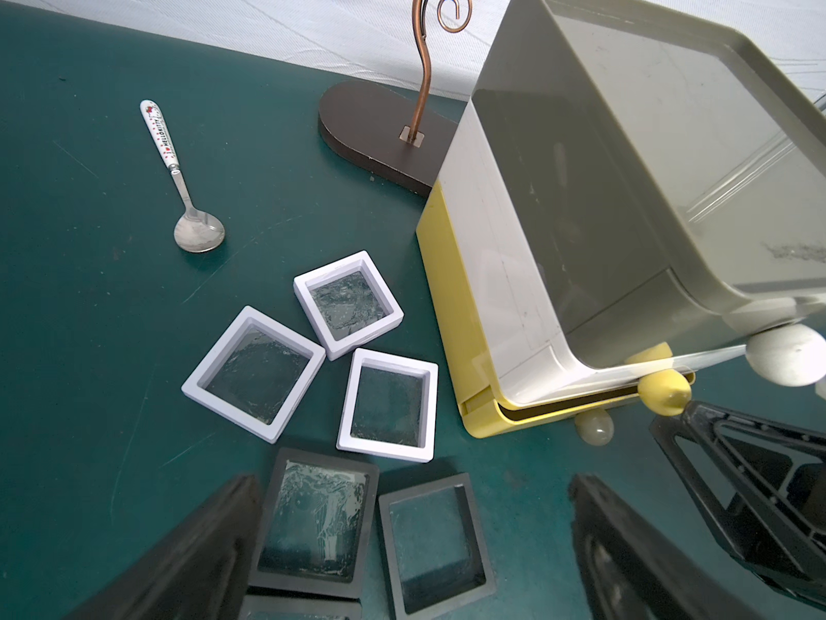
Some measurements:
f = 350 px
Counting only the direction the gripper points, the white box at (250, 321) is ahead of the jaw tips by 165 mm.
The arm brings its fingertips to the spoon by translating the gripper 175 mm left, 7 mm up and 210 mm forward.
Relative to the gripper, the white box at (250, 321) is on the left.
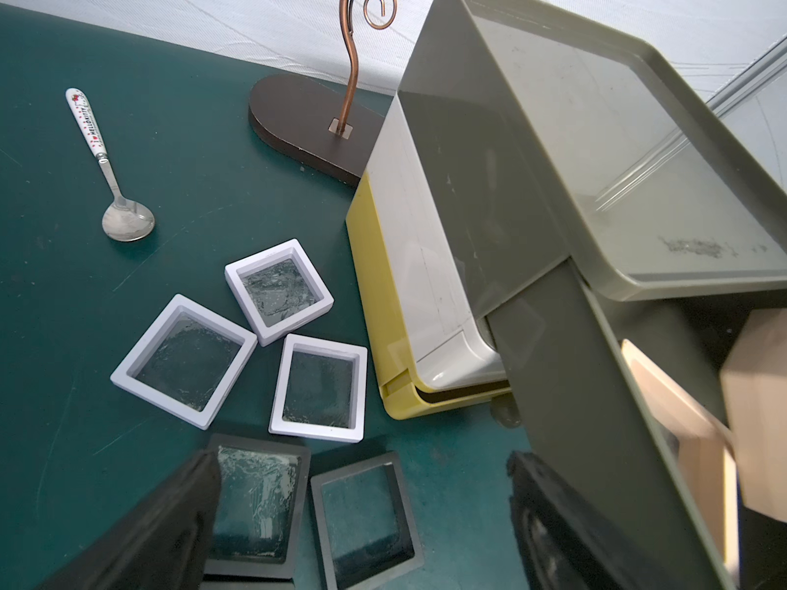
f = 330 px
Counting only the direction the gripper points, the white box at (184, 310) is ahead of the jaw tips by 155 mm.
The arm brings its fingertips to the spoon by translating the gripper 190 mm left, 11 mm up and 197 mm forward.
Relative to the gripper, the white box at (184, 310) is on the left.
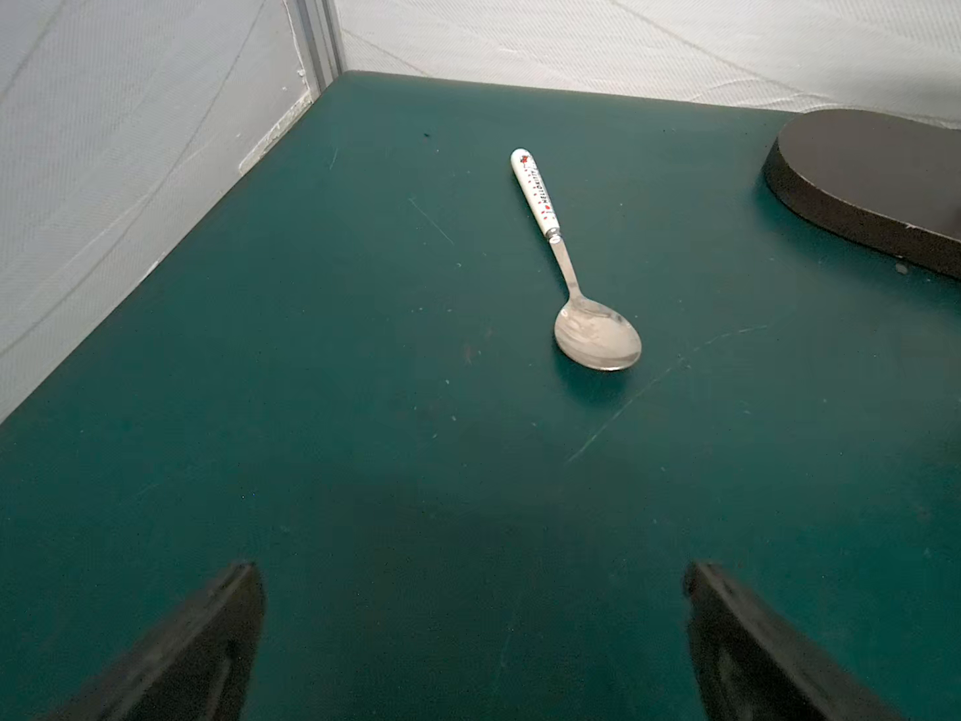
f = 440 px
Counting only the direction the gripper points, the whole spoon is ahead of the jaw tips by 111 mm.
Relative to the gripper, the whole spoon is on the right.
